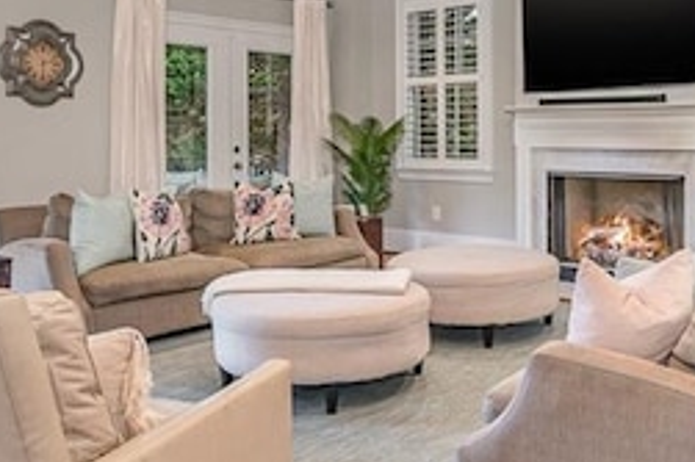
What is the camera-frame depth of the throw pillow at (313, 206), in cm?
553.9
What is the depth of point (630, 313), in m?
2.199
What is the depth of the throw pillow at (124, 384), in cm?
169.1
